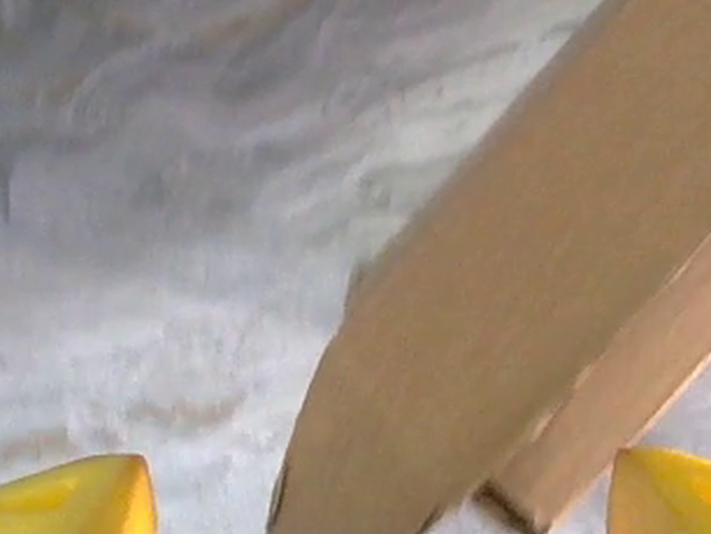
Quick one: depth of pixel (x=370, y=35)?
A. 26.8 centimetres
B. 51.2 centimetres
A
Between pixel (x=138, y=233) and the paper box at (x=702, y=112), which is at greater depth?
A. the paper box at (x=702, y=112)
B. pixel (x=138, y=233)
B
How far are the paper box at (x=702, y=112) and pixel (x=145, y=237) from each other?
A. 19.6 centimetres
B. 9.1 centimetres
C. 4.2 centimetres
A
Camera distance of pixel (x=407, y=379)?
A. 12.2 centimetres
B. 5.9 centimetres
A
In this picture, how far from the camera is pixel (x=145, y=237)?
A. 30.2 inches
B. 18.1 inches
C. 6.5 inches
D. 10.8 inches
D
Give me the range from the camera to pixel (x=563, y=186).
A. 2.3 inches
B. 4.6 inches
B
